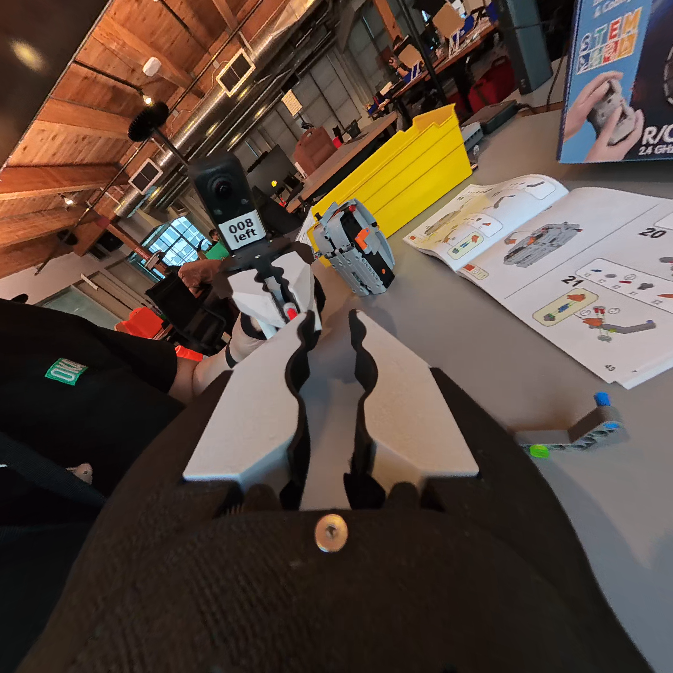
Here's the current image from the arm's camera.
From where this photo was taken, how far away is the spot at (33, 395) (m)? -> 0.263 m
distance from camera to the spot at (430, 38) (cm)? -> 327.7 cm
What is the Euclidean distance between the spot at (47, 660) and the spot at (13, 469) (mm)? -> 276 mm
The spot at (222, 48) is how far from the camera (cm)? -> 466.9 cm
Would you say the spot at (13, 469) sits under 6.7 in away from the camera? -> no
